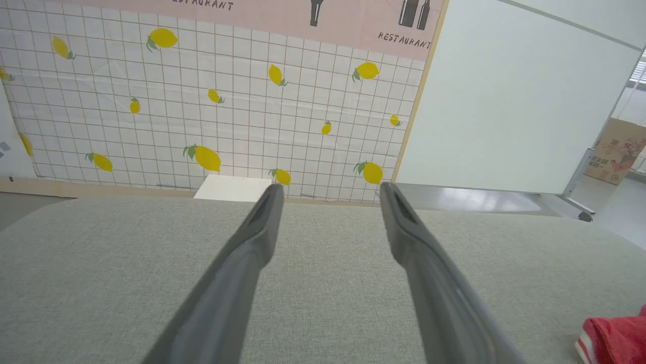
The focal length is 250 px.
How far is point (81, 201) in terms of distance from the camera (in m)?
0.342

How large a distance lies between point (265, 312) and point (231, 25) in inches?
29.03

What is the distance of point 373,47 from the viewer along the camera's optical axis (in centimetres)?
75.7

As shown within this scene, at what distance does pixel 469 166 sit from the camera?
1225 millimetres

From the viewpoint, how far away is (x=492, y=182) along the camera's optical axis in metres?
1.290

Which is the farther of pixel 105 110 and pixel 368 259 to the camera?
pixel 105 110

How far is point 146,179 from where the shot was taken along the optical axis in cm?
85.2

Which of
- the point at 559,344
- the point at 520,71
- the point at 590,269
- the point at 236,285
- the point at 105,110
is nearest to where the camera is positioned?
the point at 236,285

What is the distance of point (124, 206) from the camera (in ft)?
1.119

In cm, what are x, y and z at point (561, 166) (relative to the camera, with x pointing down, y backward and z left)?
(-3.9, -130.6, -131.9)

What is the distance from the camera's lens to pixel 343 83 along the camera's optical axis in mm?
793

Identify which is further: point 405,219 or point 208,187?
point 208,187

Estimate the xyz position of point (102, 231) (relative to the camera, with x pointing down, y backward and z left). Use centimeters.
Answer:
(7.0, -28.7, 26.5)

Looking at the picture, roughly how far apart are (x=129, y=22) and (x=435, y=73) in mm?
1042

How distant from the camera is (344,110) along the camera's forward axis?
0.830m

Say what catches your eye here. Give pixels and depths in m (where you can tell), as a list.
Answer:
- lemon-print tiled wall [202,100]: 0.757 m
- garment [613,335]

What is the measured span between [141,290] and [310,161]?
0.704m

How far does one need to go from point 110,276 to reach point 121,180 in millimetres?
790
